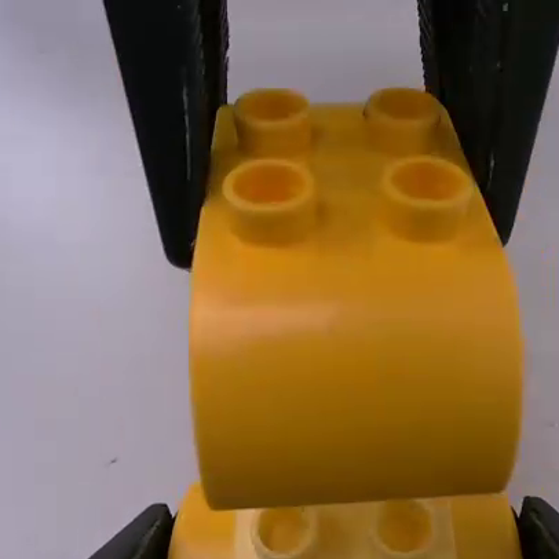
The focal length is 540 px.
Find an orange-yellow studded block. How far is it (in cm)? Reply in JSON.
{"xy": [357, 361], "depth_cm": 5.3}
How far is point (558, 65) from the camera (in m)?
0.234
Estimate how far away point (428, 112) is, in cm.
7.2
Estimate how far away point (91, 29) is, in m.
0.272
